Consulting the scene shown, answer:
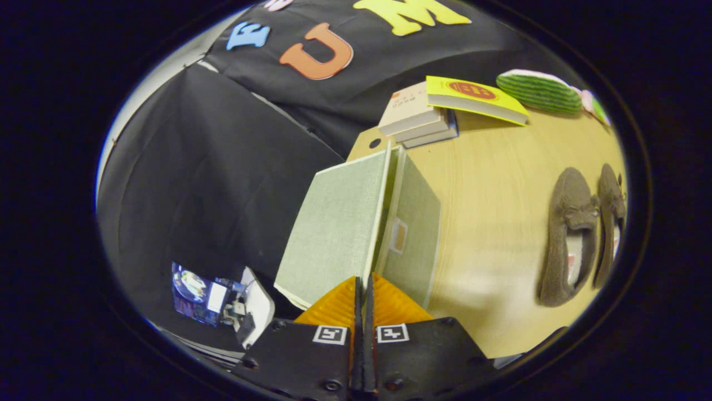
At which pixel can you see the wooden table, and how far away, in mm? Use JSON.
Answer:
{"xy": [495, 184], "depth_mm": 280}

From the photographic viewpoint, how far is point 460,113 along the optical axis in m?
0.448

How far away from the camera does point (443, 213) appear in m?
0.330

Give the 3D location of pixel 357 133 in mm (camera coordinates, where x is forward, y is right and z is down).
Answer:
(878, -20, -415)

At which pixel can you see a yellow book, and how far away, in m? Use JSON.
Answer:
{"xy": [473, 97], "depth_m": 0.280}

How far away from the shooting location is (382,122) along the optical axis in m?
0.455

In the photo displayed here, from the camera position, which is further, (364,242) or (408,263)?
(408,263)

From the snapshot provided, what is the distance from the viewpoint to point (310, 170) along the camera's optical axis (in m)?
0.965

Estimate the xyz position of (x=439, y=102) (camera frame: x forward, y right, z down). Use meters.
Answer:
(0.324, 0.182, -0.270)

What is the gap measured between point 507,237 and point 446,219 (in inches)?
5.16

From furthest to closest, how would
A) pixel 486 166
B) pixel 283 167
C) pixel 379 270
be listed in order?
pixel 283 167
pixel 486 166
pixel 379 270

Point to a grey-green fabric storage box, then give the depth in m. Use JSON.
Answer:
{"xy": [414, 223], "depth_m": 0.231}

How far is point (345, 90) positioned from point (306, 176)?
1.857 ft

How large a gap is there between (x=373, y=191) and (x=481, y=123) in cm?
44.4

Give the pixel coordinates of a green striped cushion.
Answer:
[537, 92]

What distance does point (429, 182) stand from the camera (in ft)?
1.319

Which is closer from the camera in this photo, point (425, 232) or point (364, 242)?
point (364, 242)

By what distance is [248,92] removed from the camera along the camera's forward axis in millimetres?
635

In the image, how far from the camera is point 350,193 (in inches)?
9.18

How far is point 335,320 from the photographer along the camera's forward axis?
3.23 inches

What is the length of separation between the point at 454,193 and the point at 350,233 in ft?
0.841
